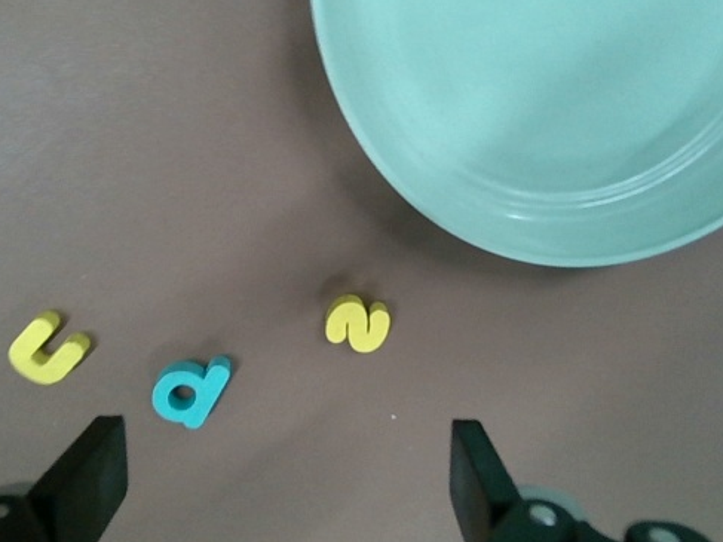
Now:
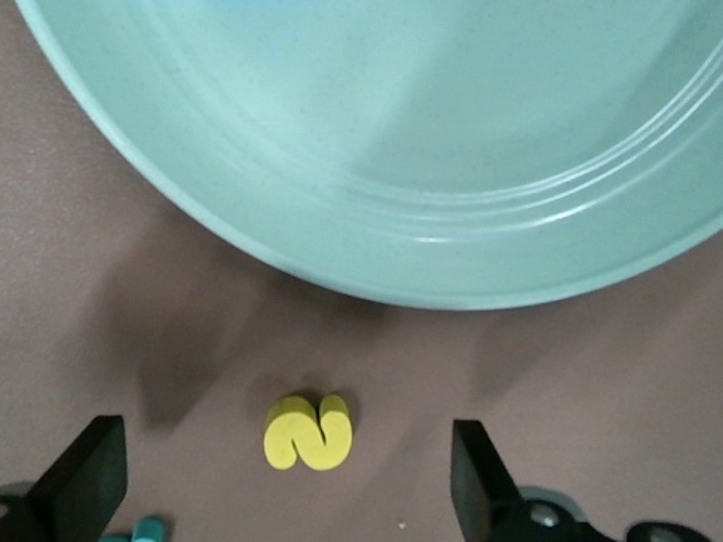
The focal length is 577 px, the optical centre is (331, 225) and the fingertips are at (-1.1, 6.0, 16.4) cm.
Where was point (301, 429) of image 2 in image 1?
[356, 317]
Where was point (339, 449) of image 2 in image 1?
[376, 339]
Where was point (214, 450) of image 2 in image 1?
[288, 318]
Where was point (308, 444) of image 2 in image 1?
[356, 329]
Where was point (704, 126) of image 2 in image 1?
[671, 189]
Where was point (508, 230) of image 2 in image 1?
[534, 219]
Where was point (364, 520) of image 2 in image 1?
[371, 402]
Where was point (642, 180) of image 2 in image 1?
[625, 211]
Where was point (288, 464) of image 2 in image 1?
[338, 340]
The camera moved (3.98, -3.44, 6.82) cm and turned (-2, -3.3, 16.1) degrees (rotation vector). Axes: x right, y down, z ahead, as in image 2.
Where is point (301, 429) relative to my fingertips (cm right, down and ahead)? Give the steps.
Match in image 1: (356, 317)
Lens distortion: small
Corrected for the turn = (356, 317) rotated by (2, 3.3, -16.1) degrees = (411, 282)
Shift in y = 282 − 429 = -147 px
Pixels from centre = 282 − 225 = 57 px
Depth = (focal length × move down − pixels from centre × move ahead) / shift = (577 × (-3.44) − 57 × 6.82) / (-147) = (-1984.88 − 388.74) / (-147) = -2373.62 / (-147) = 16.1 cm
Right of the camera = (x − centre x) × depth / focal length = (301 − 331) × 16.1 / 577 = -0.8 cm
Down from the camera = (y − centre y) × depth / focal length = (429 − 225) × 16.1 / 577 = 5.7 cm
From the fingertips = (right, down, depth) − fingertips = (-0.8, 5.7, 16.1) − (-1.1, 6.0, 16.4) = (0.3, -0.3, -0.3) cm
If I closed now, would that point be between the fingertips? yes
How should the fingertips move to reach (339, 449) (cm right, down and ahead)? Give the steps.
Match in image 1: (376, 339)
Lens distortion: small
Corrected for the turn = (376, 339) rotated by (2, 3.3, -16.1) degrees = (436, 298)
Shift in y = 298 − 449 = -151 px
Pixels from centre = 298 − 225 = 73 px
Depth = (focal length × move down − pixels from centre × move ahead) / shift = (577 × (-3.44) − 73 × 6.82) / (-151) = (-1984.88 − 497.86) / (-151) = -2482.74 / (-151) = 16.4 cm
Right of the camera = (x − centre x) × depth / focal length = (339 − 331) × 16.4 / 577 = 0.2 cm
Down from the camera = (y − centre y) × depth / focal length = (449 − 225) × 16.4 / 577 = 6.4 cm
From the fingertips = (right, down, depth) − fingertips = (0.2, 6.4, 16.4) − (-1.1, 6.0, 16.4) = (1.3, 0.4, 0.0) cm
If I closed now, would that point be between the fingertips? yes
